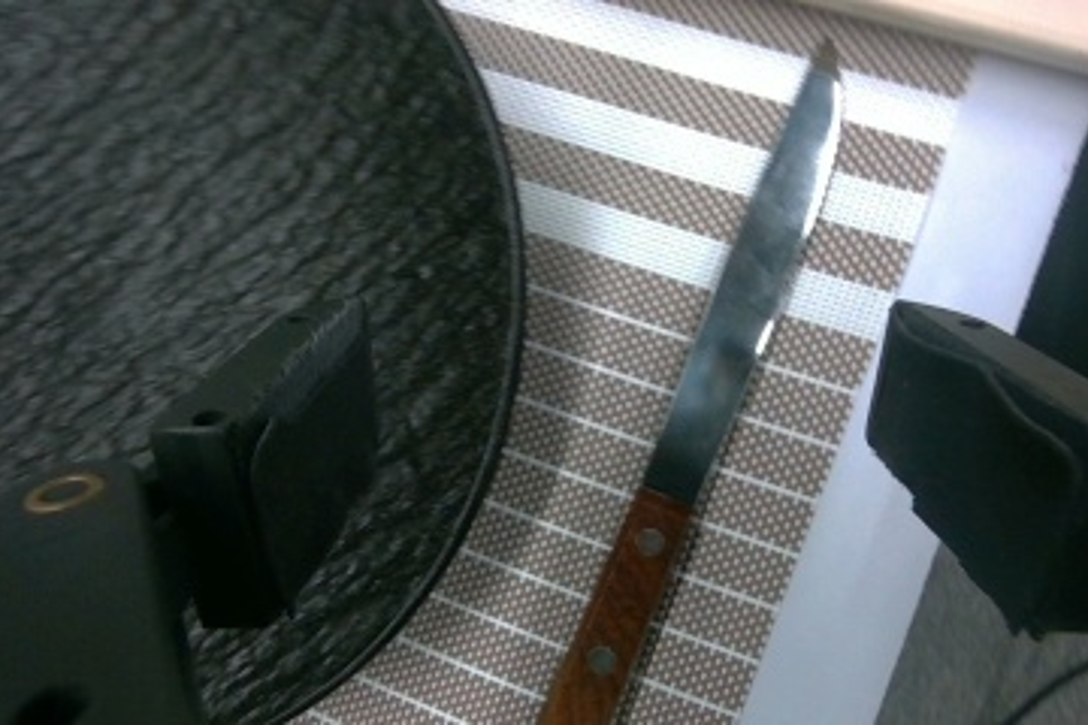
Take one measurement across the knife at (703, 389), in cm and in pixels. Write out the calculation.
Real span ~ 1.3 cm
Endpoints: (681, 381), (737, 403)
Span in pixels = sqrt((737 - 681)**2 + (403 - 381)**2) = 60 px
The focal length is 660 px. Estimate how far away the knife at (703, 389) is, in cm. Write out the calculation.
Distance from the camera = focal length * real span / span in pixels = 660 * 1.3 / 60 = 14.3 cm
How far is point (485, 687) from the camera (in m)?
0.15
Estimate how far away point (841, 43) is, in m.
0.15
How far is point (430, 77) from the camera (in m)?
0.14
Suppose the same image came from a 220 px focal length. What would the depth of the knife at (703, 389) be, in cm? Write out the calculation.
Distance from the camera = focal length * real span / span in pixels = 220 * 1.3 / 60 = 4.8 cm
